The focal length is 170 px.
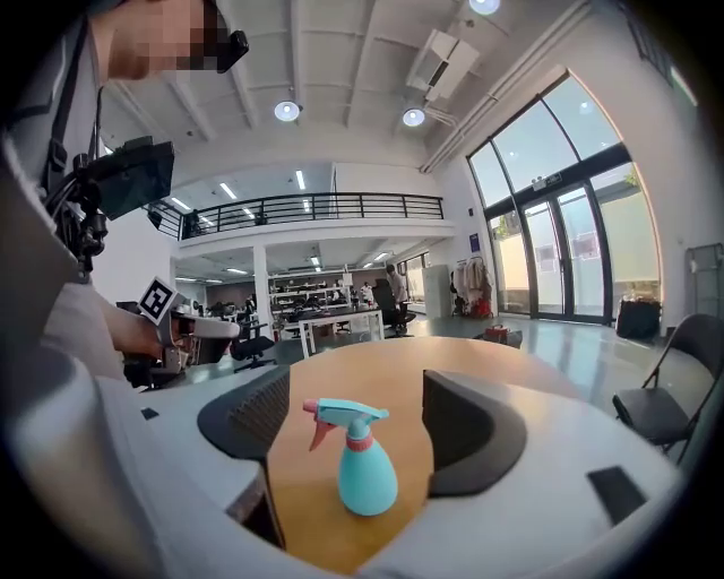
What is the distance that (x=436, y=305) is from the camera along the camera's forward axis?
4.721 m

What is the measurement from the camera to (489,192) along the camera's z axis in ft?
10.346

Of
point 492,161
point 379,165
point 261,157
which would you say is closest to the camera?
point 492,161

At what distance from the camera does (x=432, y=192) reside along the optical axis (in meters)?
4.446

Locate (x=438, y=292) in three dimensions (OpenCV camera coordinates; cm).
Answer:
(228.2, 12.3, 460.2)

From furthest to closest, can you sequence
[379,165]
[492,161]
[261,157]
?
[379,165] → [261,157] → [492,161]

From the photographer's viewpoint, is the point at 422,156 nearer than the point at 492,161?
No

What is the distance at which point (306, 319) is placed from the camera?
2125 millimetres

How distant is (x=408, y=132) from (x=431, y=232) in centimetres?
316.6

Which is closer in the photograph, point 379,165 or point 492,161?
point 492,161

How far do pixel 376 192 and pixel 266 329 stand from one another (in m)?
4.153

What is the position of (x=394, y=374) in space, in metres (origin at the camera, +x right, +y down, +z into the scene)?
(0.122, 0.294, 0.536)

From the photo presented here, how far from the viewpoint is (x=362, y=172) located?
4.165 meters

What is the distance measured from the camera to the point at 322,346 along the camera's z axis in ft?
10.526

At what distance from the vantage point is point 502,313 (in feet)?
10.782

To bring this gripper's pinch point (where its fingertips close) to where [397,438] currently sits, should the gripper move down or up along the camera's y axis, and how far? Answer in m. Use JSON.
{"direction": "down", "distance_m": 0.245}

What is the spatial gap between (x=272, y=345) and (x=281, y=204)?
337.6 cm

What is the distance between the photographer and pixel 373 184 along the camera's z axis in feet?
13.693

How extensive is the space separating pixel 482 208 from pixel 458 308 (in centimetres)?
257.7

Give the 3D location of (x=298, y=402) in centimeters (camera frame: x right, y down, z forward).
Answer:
(-17.1, 32.5, 42.1)

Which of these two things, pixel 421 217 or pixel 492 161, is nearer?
pixel 492 161

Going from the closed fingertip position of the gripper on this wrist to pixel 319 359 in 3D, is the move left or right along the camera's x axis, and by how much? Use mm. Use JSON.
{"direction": "left", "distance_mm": 168}

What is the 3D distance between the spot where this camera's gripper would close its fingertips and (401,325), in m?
2.853

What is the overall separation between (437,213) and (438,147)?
6.308ft

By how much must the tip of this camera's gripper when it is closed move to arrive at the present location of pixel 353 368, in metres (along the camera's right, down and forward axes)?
(-0.011, 0.258, 0.522)

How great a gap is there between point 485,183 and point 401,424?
4985 millimetres

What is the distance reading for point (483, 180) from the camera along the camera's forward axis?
3.203m
